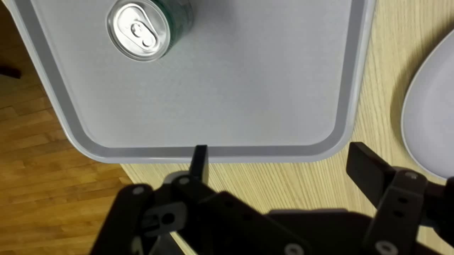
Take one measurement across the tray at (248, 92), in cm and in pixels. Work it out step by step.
Real span ≈ 41.0 cm
Opposite edges: (42, 81), (361, 81)
Span in pixels = 361 - 42 = 319 px
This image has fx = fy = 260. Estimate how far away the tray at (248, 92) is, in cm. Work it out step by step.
Distance = focal length × real span / span in pixels = 260 × 41.0 / 319 = 33.4 cm
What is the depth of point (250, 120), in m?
0.368
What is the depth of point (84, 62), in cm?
34.5
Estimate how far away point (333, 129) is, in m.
0.363
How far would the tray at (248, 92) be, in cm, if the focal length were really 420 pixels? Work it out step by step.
Distance = focal length × real span / span in pixels = 420 × 41.0 / 319 = 54.0 cm
